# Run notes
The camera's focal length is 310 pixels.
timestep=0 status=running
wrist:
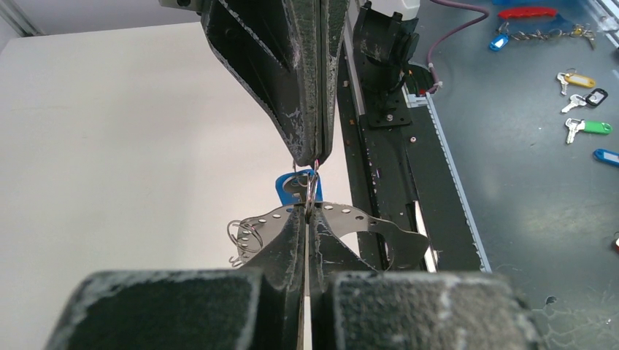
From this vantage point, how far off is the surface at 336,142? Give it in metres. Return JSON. {"result_m": 0.514}
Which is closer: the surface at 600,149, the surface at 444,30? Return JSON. {"result": "surface at 600,149"}
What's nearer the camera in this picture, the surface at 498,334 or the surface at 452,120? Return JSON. {"result": "surface at 498,334"}
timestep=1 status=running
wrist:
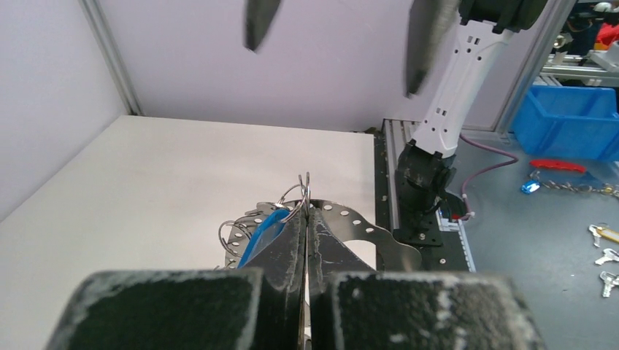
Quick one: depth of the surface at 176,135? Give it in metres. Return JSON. {"result_m": 0.805}
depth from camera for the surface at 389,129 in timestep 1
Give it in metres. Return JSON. {"result_m": 0.820}
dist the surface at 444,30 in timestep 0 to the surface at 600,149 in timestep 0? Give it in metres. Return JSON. {"result_m": 0.344}
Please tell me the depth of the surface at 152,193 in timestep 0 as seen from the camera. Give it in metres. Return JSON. {"result_m": 0.484}
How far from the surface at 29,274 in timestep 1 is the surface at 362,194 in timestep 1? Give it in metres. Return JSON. {"result_m": 0.598}
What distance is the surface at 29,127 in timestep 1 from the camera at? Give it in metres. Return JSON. {"result_m": 0.632}
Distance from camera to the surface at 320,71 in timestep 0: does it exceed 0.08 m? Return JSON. {"result": true}
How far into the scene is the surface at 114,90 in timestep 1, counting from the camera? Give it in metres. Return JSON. {"result_m": 0.855}
